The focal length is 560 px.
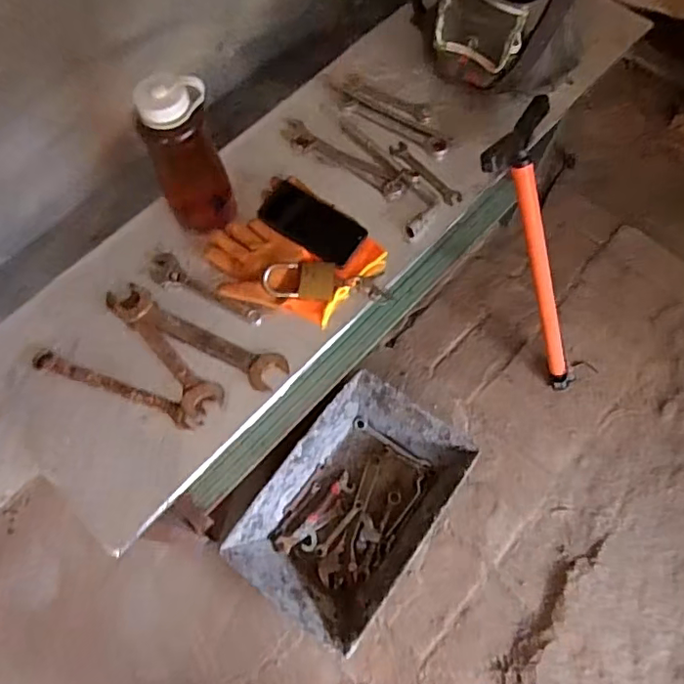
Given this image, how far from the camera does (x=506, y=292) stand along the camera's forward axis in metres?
1.384

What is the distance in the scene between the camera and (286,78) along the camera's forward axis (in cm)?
115.6

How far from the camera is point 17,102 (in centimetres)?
80.8

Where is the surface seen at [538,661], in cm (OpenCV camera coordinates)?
(37.0, 60.0, 104.8)

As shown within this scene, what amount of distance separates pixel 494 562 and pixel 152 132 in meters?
0.990

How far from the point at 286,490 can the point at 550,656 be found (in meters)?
0.594

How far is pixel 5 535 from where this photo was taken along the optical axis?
117.4 centimetres

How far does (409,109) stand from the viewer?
0.990 metres

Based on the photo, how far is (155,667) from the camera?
109.4cm

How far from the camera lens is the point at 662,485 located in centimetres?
116.6

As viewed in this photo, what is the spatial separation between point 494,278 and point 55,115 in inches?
39.60

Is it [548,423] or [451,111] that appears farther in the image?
[548,423]

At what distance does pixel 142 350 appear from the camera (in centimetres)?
80.2

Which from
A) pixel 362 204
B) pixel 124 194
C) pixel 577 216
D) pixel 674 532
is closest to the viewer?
pixel 362 204

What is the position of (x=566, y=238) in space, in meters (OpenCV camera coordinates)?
(0.584, -0.269, 1.452)

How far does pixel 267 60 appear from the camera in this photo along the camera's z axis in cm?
109.2

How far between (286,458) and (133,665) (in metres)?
0.496

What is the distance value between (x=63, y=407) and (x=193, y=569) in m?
0.548

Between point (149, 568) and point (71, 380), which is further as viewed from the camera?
point (149, 568)

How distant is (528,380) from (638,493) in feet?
1.083

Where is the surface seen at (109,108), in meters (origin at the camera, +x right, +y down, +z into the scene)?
(-0.381, -0.383, 0.916)

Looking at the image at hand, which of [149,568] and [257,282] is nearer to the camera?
[257,282]

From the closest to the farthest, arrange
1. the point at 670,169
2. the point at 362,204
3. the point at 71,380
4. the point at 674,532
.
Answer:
the point at 71,380 → the point at 362,204 → the point at 674,532 → the point at 670,169
